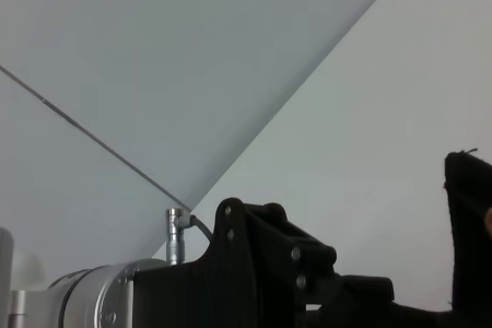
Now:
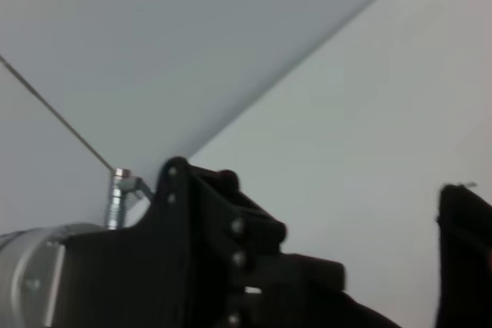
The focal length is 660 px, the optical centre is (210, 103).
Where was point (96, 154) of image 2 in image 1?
[141, 174]
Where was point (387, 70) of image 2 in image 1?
[407, 52]
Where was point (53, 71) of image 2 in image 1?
[88, 102]
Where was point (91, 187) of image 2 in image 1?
[140, 206]
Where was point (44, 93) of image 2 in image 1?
[83, 123]
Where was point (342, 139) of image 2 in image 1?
[372, 125]
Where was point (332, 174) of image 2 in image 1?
[367, 161]
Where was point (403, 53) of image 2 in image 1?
[421, 33]
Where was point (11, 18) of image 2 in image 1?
[43, 58]
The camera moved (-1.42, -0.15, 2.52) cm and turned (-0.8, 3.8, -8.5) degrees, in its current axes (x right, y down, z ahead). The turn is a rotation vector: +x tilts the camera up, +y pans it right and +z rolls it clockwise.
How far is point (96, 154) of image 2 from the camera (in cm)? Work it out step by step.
Same point in image 1: (141, 174)
Lens distortion: small
Corrected for the turn = (141, 174) rotated by (0.8, -3.8, 8.5) degrees = (87, 151)
Shift in x = 87 - 96 = -9 px, too small to triangulate
Estimated depth ~ 70.1 cm
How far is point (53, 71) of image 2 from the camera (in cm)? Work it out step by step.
Same point in image 1: (88, 102)
Lens distortion: small
Corrected for the turn = (88, 102) rotated by (0.8, -3.8, 8.5) degrees = (44, 71)
Shift in x = 44 - 53 = -9 px, too small to triangulate
Estimated depth ~ 65.4 cm
